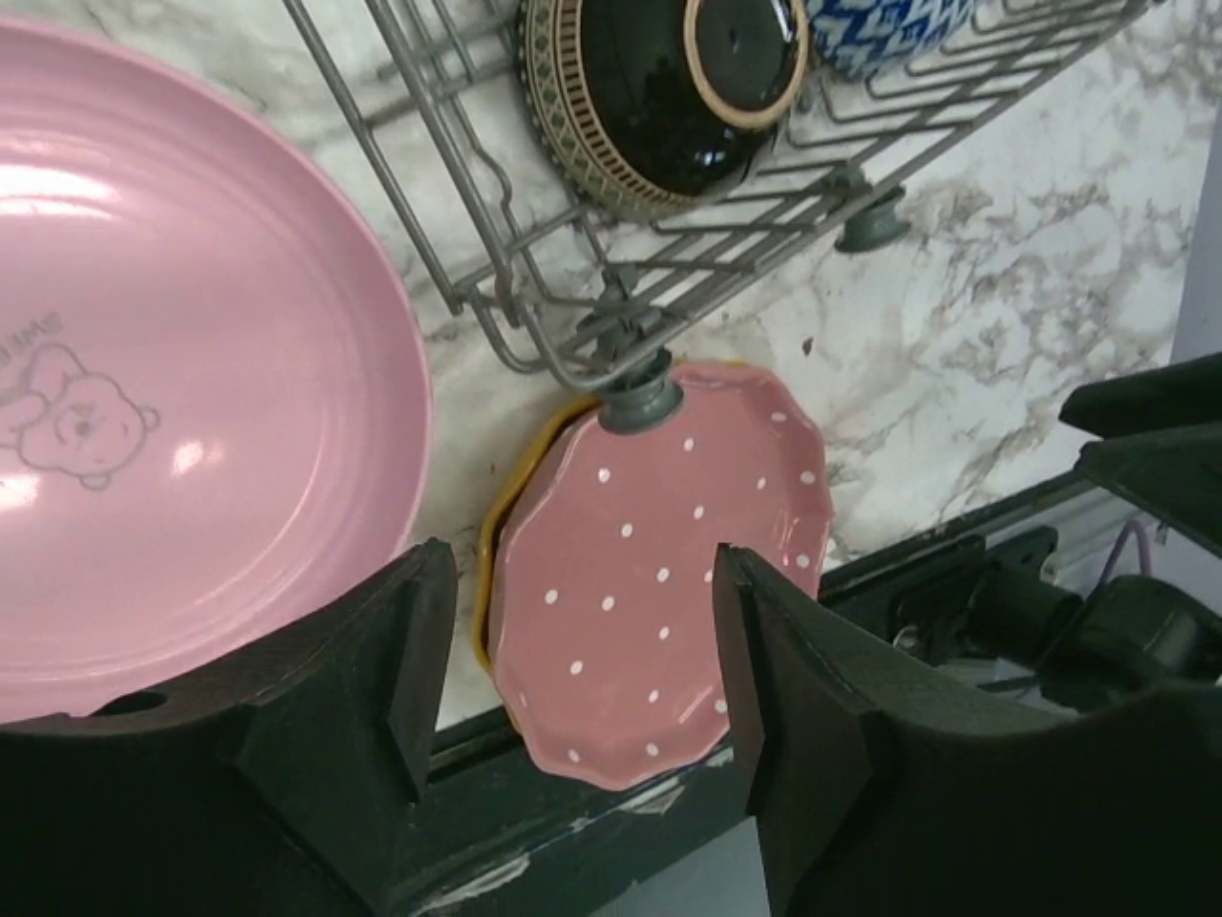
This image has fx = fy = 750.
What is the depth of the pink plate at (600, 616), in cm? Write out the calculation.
Real span ~ 18.9 cm
Edges: (533, 755), (773, 376)
Span in pixels = sqrt((773 - 533)**2 + (755 - 376)**2) = 449 px
Depth = focal length * real span / span in pixels = 750 * 18.9 / 449 = 31.6 cm
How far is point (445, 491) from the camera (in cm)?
30.2
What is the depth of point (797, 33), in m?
0.252
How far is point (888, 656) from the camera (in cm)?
9.0
